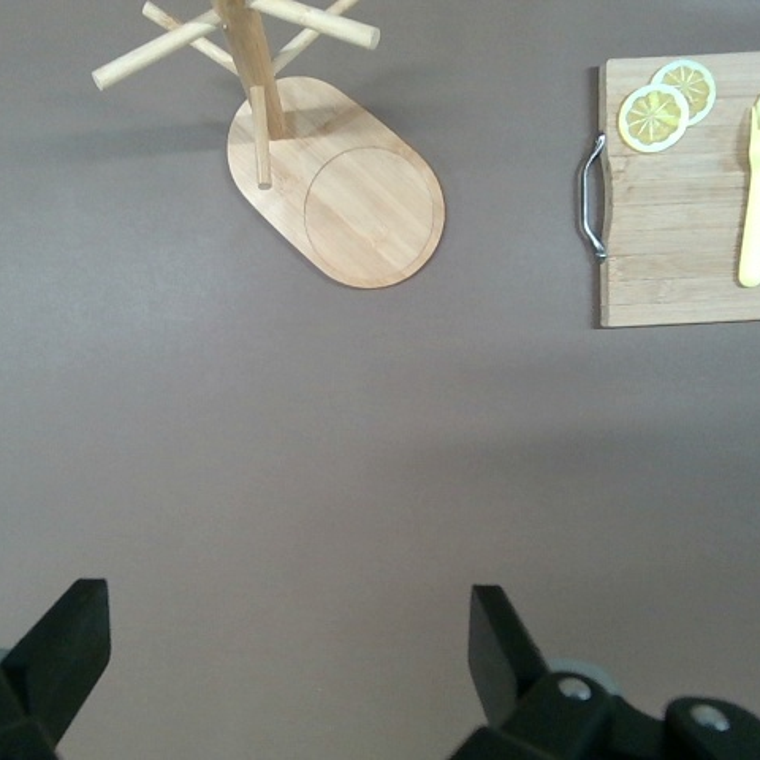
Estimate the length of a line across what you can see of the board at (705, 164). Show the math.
Physical size ~ 23.7 cm
Endpoints: (701, 56), (713, 322)
Size in the image = sqrt((713 - 701)**2 + (322 - 56)**2) = 266 px
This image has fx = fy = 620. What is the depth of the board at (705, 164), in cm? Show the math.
Depth = focal length * physical size / size in the image = 620 * 23.7 / 266 = 55.2 cm
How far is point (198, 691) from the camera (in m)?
0.62
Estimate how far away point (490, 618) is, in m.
0.13
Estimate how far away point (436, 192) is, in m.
0.56
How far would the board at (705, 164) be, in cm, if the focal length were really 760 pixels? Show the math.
Depth = focal length * physical size / size in the image = 760 * 23.7 / 266 = 67.7 cm
